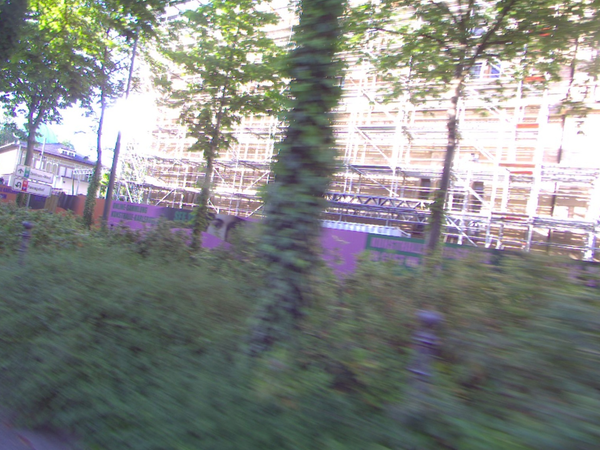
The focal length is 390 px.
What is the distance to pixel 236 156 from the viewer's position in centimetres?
2797

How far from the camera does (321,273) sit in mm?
2806

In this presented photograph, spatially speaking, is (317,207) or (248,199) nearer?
(317,207)

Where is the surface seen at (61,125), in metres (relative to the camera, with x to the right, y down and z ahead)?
(-12.72, -5.12, 20.87)

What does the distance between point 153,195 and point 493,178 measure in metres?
24.8

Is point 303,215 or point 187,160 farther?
point 187,160

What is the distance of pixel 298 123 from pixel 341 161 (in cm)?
42

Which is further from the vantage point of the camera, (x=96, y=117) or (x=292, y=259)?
(x=96, y=117)

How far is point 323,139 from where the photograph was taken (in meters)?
2.88

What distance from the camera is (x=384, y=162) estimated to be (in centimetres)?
2252

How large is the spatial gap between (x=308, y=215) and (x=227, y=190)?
84.7 feet

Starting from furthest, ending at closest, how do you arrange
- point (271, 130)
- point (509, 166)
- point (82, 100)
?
point (509, 166), point (82, 100), point (271, 130)

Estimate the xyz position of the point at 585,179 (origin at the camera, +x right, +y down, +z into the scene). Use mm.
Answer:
(12002, -1834, 16529)

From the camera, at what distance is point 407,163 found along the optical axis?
21365 millimetres

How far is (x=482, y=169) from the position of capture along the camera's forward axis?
57.6 ft

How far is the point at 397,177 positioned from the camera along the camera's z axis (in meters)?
20.0

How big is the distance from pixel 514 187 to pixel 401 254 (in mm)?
13043

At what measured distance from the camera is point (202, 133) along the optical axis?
11025 mm

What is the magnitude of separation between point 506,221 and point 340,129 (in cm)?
1551

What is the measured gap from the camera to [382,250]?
9.54 meters

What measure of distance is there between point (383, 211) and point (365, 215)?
3.07 feet

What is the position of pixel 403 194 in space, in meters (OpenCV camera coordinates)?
(5.65, -1.59, 21.42)

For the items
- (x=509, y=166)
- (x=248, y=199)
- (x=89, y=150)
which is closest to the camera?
(x=89, y=150)
